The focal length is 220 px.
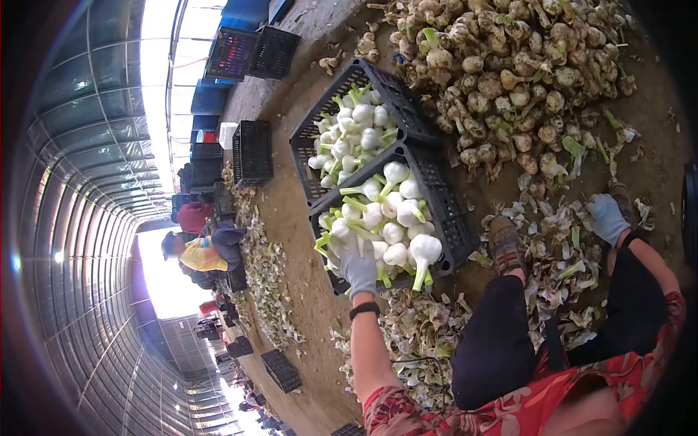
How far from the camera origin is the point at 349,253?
0.537 meters

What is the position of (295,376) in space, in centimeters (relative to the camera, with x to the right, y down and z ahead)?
(-61.1, 160.1, 170.5)

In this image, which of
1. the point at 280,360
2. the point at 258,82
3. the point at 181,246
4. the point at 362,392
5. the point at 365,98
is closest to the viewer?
the point at 362,392

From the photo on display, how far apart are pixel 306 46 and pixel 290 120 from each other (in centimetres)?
47.2

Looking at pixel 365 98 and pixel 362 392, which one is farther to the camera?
pixel 365 98

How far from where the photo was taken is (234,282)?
2.352 meters

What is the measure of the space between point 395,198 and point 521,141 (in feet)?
1.105

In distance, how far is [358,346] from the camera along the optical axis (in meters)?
0.373

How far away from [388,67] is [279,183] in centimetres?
101.0

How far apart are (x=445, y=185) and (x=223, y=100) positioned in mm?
3205

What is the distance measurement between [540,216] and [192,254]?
222.2 centimetres

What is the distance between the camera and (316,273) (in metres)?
1.171

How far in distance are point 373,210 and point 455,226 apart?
0.205 m

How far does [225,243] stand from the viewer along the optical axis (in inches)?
65.36

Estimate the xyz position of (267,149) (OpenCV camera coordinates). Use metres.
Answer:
(-0.626, -0.443, 1.418)

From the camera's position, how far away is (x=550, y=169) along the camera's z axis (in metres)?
0.369

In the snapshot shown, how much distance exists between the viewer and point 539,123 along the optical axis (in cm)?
37.0

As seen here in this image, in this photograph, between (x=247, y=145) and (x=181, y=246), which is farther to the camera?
(x=181, y=246)

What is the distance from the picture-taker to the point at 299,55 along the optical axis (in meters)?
0.914

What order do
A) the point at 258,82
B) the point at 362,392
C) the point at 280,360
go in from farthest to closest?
the point at 280,360, the point at 258,82, the point at 362,392

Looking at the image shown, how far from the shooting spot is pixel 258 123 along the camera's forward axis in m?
1.403

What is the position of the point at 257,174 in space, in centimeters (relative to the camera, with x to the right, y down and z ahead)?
(-71.0, -27.6, 145.4)

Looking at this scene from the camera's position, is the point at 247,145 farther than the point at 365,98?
Yes
